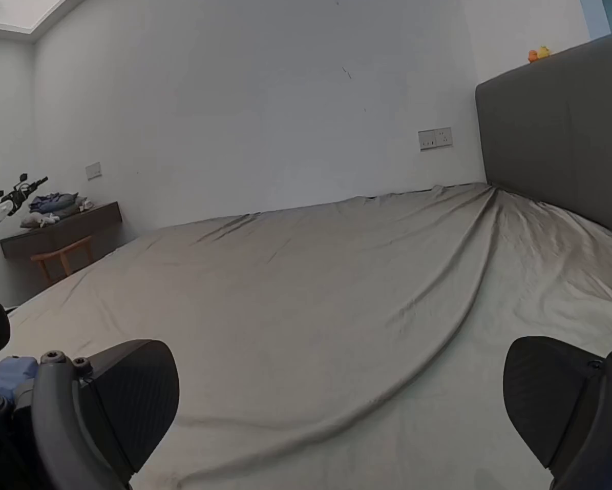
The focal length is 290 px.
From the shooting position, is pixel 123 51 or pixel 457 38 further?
pixel 123 51

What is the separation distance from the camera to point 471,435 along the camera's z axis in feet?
0.81

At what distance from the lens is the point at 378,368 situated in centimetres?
39.3

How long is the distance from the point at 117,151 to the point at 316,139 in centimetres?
131.7

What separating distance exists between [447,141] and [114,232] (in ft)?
7.17

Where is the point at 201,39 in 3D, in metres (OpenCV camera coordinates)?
(-0.618, -1.095, 1.271)

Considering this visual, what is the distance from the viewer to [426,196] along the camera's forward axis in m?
1.22

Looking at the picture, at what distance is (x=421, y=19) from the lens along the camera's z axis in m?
1.06

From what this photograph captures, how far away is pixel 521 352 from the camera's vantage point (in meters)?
0.07

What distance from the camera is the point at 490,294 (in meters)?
0.47

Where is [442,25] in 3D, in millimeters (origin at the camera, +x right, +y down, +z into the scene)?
(661, -1080, 1050)

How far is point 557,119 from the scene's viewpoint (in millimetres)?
572

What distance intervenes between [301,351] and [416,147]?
1197 mm

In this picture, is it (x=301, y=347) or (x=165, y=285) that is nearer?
(x=301, y=347)

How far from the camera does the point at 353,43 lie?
1.18 metres

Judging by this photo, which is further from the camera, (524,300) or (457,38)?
(457,38)

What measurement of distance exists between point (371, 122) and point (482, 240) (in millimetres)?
882

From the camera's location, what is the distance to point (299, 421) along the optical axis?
0.33m

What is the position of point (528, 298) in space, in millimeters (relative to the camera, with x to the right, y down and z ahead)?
(391, 110, 415)

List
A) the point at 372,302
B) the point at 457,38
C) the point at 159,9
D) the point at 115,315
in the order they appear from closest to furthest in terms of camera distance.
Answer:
the point at 372,302 → the point at 115,315 → the point at 457,38 → the point at 159,9

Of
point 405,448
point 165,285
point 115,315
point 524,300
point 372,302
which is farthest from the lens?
point 165,285

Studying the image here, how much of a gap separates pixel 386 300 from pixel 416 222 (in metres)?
0.48

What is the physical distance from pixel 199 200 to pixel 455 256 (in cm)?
140.0
